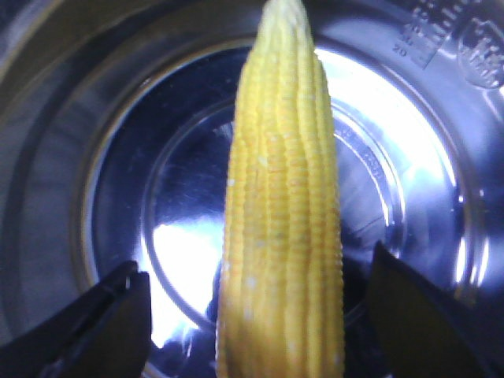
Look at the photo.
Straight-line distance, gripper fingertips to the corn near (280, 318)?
1.4 centimetres
